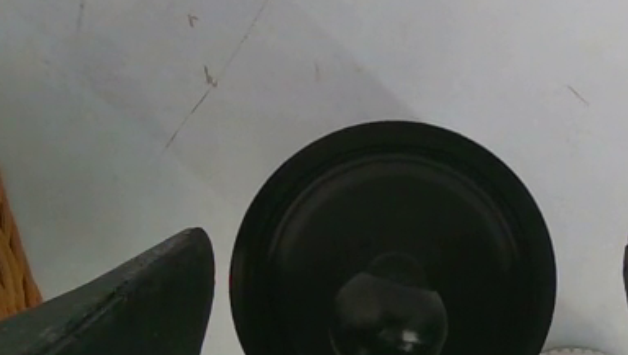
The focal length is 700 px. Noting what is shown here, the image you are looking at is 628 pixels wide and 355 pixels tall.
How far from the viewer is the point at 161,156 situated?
0.818ft

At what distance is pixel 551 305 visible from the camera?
0.430ft

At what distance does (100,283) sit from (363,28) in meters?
0.149

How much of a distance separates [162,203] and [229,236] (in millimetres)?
25

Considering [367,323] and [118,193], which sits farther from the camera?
[118,193]

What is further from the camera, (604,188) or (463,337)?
(604,188)

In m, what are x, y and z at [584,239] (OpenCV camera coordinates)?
(0.093, 0.021, 0.230)

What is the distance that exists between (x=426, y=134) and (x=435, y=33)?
0.375 feet

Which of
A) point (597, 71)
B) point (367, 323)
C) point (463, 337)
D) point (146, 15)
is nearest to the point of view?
point (367, 323)

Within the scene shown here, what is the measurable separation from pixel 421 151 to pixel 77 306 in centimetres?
6.3

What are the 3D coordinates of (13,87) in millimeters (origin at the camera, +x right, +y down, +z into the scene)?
(-100, -31, 256)

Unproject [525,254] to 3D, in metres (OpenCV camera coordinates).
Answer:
(0.040, 0.015, 0.129)

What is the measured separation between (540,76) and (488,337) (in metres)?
0.130

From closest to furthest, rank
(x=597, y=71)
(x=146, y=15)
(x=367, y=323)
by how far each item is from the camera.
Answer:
(x=367, y=323), (x=597, y=71), (x=146, y=15)

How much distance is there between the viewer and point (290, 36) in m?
0.243

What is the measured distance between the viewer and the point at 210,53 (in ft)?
0.809

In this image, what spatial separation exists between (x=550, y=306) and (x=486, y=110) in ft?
0.376

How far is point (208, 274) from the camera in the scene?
153 millimetres

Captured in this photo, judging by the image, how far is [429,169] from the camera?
12.9 cm

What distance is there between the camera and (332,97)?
0.791ft

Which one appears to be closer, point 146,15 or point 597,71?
point 597,71

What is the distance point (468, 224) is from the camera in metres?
0.127

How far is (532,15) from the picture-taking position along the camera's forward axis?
0.760 feet
